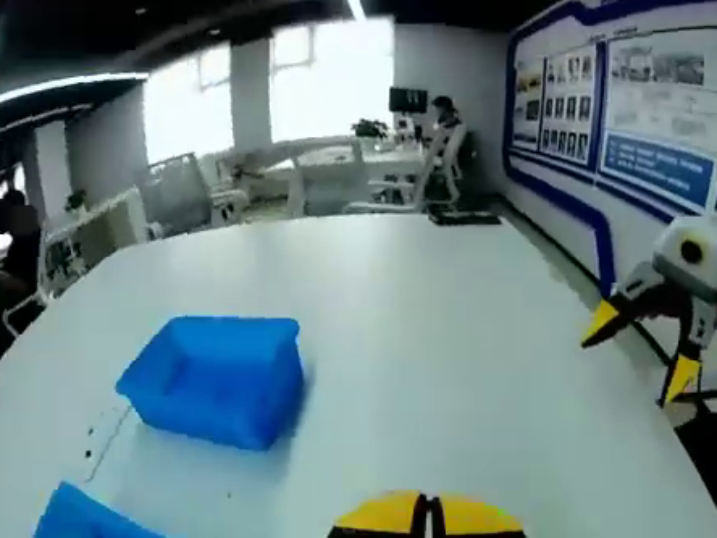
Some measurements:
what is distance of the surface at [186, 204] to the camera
187 centimeters

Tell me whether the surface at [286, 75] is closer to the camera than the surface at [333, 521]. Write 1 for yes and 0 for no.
0

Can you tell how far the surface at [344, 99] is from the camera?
420 centimeters

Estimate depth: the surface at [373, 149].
306 centimeters

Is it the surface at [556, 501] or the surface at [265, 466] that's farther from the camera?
the surface at [265, 466]

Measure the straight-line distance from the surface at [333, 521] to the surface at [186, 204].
206 centimeters

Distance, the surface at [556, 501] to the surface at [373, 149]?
317 centimeters

